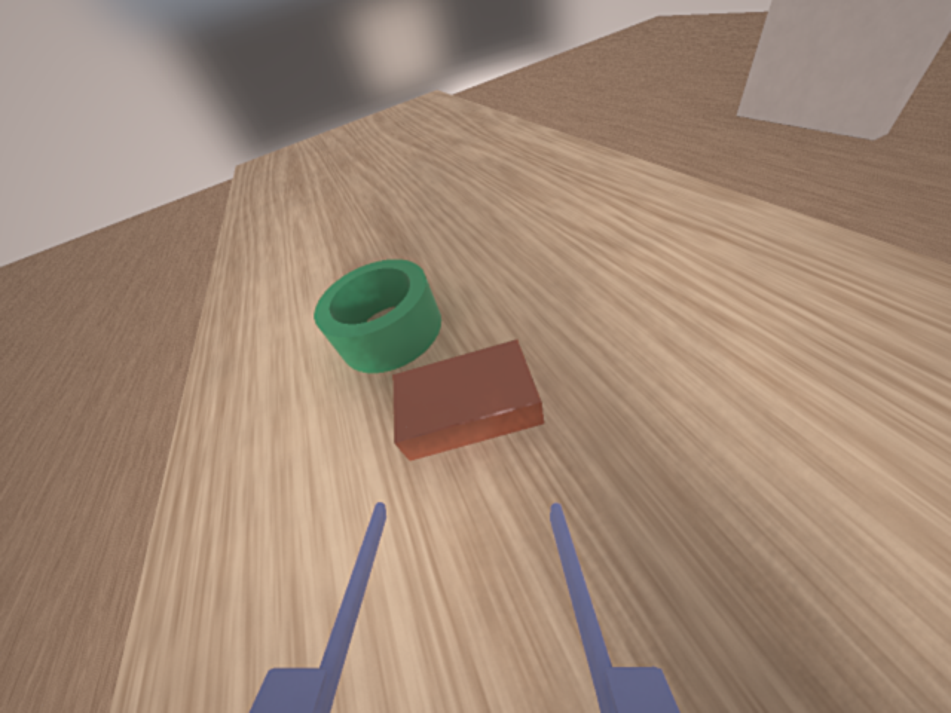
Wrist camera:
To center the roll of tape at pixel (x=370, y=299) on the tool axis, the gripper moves 4 inches left and 2 inches up.
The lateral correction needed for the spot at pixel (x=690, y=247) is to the right.
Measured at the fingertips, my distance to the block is 4 inches.
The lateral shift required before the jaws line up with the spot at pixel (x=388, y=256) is 4 inches left.
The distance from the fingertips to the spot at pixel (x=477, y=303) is 9 inches.
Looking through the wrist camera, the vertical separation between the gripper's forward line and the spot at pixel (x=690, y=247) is 4 inches up.
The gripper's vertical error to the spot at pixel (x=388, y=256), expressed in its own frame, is 3 inches up.
